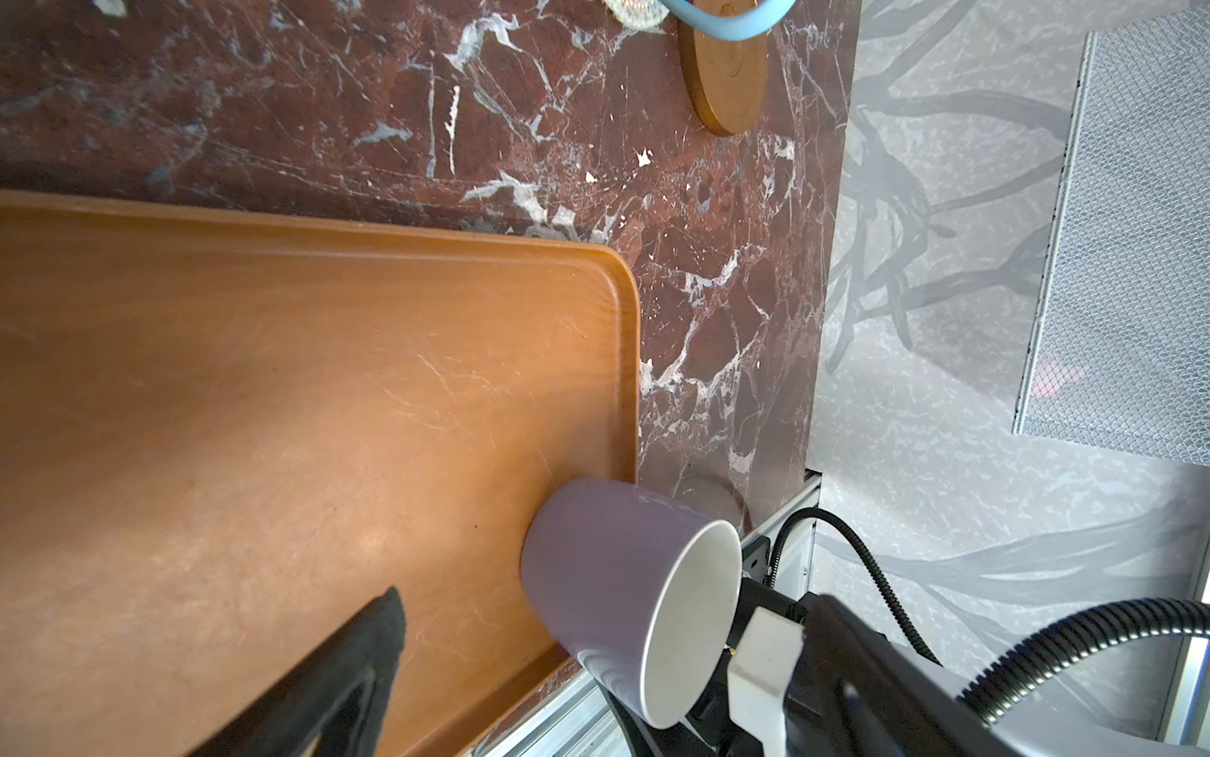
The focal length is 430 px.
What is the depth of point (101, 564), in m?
0.12
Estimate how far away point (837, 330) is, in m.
0.63
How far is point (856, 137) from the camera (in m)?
0.59
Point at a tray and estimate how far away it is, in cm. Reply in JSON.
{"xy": [295, 393], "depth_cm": 14.3}
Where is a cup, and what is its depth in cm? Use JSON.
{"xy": [590, 576], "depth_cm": 19.2}
